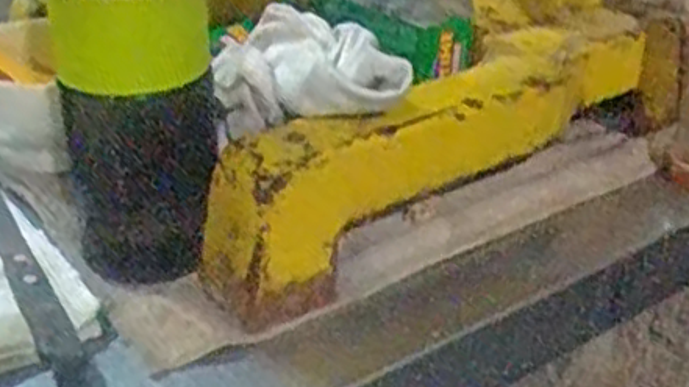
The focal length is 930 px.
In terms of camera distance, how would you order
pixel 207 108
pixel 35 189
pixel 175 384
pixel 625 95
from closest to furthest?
pixel 175 384
pixel 207 108
pixel 35 189
pixel 625 95

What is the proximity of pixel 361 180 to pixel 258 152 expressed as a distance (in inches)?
2.07

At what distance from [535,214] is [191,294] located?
7.92 inches

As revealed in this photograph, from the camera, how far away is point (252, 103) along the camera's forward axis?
47.3 centimetres

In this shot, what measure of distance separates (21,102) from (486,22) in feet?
0.918

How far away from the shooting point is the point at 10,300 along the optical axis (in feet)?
1.466

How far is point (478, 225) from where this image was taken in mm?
513

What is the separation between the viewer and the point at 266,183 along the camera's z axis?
0.418 metres

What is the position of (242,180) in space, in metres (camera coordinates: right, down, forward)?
(-0.047, -0.006, 0.428)

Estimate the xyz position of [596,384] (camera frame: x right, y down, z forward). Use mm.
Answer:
(231, 175, 842)

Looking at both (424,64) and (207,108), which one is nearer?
(207,108)

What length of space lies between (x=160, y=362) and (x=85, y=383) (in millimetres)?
34

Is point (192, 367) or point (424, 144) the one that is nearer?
point (192, 367)

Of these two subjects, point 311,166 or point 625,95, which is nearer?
point 311,166

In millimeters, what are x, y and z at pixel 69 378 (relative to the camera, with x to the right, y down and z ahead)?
(-120, 81, 405)

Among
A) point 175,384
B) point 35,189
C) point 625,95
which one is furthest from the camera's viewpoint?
point 625,95

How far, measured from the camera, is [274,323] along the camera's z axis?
17.47 inches

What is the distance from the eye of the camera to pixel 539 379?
88.7 centimetres

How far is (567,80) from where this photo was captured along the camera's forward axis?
1.693 feet

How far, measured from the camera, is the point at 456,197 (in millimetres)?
537

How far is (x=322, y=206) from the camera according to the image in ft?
1.424

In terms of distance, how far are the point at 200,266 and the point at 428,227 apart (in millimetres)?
135

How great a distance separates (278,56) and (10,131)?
7.60 inches
